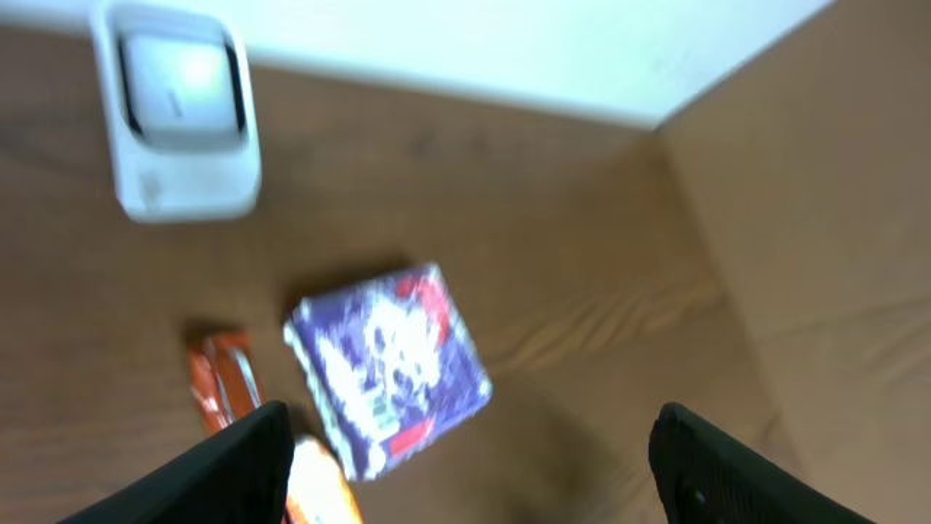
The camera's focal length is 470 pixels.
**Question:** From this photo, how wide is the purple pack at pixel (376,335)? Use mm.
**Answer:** 130

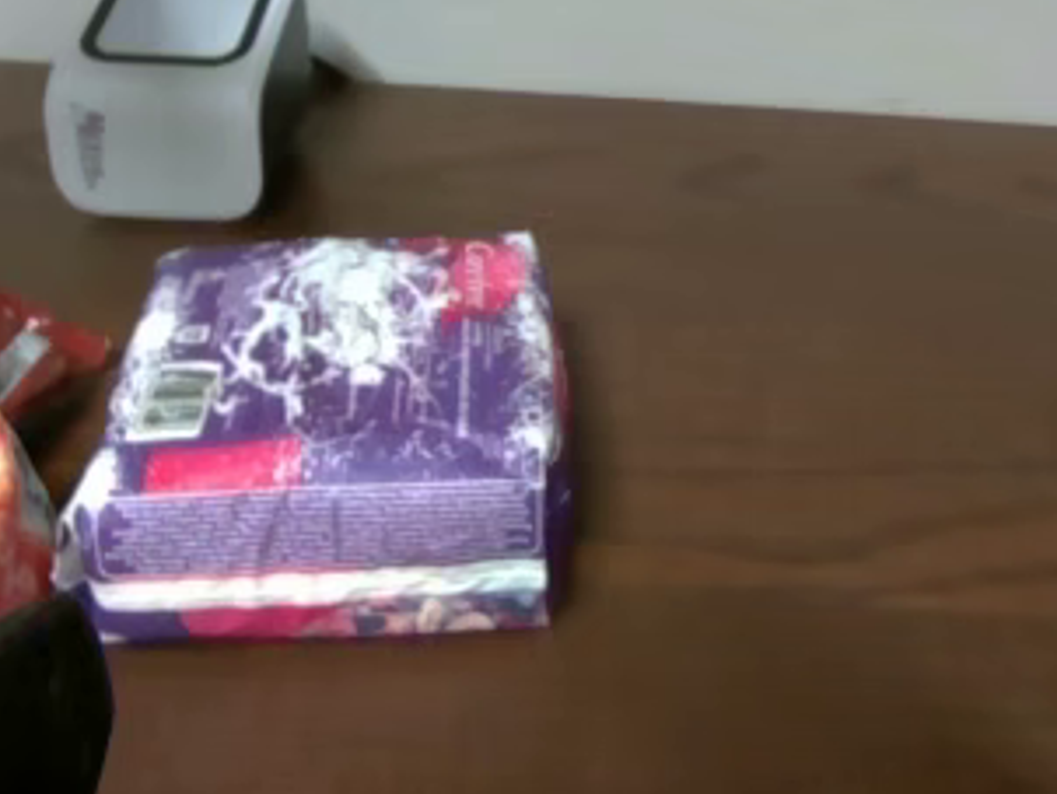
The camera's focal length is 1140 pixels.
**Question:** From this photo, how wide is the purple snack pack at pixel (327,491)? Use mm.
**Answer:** 111

